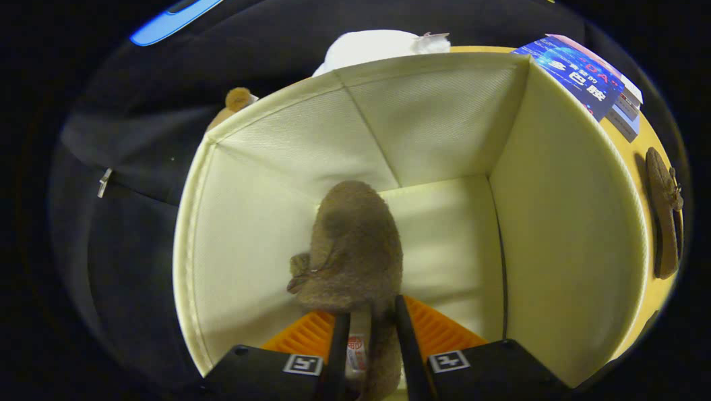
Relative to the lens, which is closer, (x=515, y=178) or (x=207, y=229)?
(x=207, y=229)

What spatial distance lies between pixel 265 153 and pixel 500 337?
272 millimetres

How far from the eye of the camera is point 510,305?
0.461 feet

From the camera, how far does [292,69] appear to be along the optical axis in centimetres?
41.1

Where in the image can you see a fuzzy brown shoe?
[356, 244]

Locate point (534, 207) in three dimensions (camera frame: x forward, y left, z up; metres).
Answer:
(0.104, -0.110, -0.003)

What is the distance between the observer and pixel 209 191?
0.358 feet

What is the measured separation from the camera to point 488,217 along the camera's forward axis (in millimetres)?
188

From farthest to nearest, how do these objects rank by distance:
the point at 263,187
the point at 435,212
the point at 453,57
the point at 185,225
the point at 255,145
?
the point at 435,212 → the point at 263,187 → the point at 255,145 → the point at 185,225 → the point at 453,57

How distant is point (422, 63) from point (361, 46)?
0.147 metres

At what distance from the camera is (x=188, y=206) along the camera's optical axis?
0.097m

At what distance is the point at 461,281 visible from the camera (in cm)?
17.7

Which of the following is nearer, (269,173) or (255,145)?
(255,145)

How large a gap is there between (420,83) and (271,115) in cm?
8.0

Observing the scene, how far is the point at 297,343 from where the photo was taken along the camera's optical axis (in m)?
0.075

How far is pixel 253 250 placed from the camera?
132mm

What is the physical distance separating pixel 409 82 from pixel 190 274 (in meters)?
0.157

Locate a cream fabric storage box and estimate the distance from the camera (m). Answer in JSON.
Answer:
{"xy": [562, 231], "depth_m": 0.073}

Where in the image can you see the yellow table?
(650, 298)

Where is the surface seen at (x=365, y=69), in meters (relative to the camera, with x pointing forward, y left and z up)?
(0.083, -0.003, 0.068)
